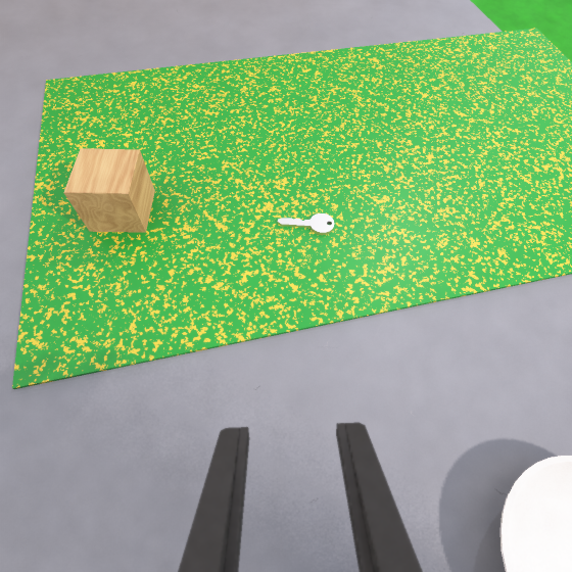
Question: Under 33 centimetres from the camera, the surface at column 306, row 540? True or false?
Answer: true

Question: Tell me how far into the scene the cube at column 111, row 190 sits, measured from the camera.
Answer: 25.3 centimetres

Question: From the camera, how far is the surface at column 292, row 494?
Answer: 20.8 centimetres

